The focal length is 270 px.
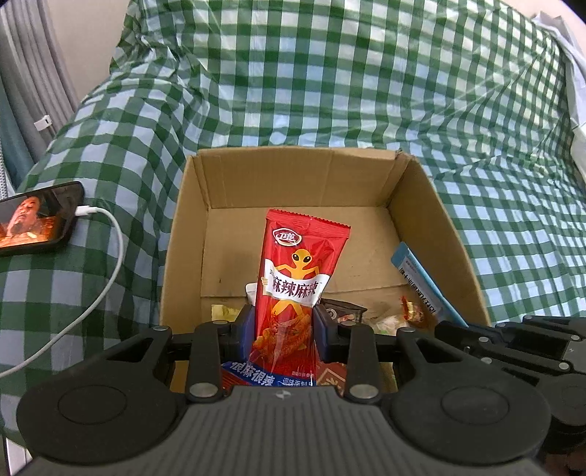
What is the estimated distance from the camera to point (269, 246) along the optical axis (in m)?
0.179

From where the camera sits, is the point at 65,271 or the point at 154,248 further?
the point at 154,248

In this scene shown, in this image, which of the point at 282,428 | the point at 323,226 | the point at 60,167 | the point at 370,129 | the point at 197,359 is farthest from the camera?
the point at 370,129

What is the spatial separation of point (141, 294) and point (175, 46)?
1.579 ft

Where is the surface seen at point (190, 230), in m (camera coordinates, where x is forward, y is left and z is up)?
(0.286, 0.103, 0.016)

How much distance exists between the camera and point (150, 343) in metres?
0.083

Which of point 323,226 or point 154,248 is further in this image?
point 154,248

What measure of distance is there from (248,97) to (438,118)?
44.3 centimetres

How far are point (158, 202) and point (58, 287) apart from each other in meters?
0.213

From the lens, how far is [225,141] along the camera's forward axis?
50.9 centimetres

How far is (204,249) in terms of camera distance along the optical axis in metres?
0.339

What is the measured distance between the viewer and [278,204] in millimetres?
381

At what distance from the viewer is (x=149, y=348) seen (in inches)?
2.97

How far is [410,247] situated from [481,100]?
20.88 inches

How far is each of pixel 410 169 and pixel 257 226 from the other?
0.721ft

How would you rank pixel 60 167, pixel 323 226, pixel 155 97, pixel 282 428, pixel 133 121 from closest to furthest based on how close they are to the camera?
pixel 282 428 < pixel 323 226 < pixel 60 167 < pixel 133 121 < pixel 155 97

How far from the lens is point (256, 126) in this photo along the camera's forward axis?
0.533 metres

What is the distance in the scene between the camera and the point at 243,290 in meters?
0.314

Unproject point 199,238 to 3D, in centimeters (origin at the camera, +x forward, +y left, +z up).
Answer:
(32.4, 10.5, 0.8)

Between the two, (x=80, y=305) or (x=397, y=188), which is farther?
(x=397, y=188)

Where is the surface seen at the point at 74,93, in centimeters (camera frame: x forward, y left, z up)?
(60.2, 70.7, 50.9)

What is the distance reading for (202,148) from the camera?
0.487 metres

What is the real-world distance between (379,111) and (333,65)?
14.4cm
